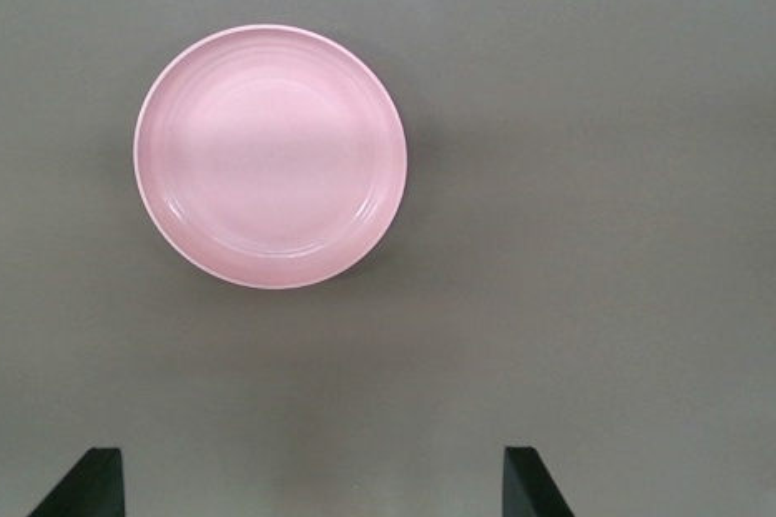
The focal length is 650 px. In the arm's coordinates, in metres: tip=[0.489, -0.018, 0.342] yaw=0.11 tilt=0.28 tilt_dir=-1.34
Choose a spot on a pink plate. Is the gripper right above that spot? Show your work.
Pink plate: pixel (271, 143)
Where the gripper would land: (325, 140)
Gap right in the picture ≈ -0.039 m
Gap up in the picture ≈ -0.002 m
Picture right, in the arm's axes = (cos(yaw), sin(yaw)) = (cos(0.11), sin(0.11)) = (0.994, 0.110)
Picture up, in the arm's axes = (-sin(yaw), cos(yaw)) = (-0.110, 0.994)
Move = gap right × picture right + gap up × picture up = -0.039 × (0.994, 0.110) + (-0.002) × (-0.110, 0.994) = (-0.039, -0.006) m
Goal = tip + move = (0.489, -0.018) + (-0.039, -0.006) = (0.450, -0.024) m
Distance to move = √((-0.039)² + (-0.006)²) = 0.039 m
Lined up (within 0.02 m)? 0.039 ≥ 0.02, so no
